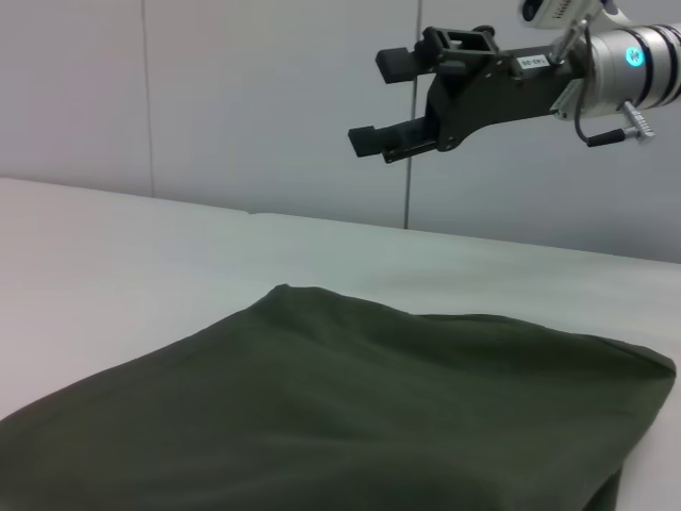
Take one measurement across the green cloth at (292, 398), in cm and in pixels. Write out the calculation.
Physical size ≈ 35.8 cm
Edge pixels: (44, 398), (665, 398)
Apparent size = 665 − 44 = 621 px
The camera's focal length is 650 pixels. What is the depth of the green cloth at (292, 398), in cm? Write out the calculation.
Distance = focal length × physical size ÷ apparent size = 650 × 35.8 ÷ 621 = 37.5 cm
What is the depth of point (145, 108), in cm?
94.3
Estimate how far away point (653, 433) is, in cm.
36.5
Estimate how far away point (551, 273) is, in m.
0.65
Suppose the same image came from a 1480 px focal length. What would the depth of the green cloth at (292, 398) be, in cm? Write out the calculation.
Distance = focal length × physical size ÷ apparent size = 1480 × 35.8 ÷ 621 = 85.3 cm
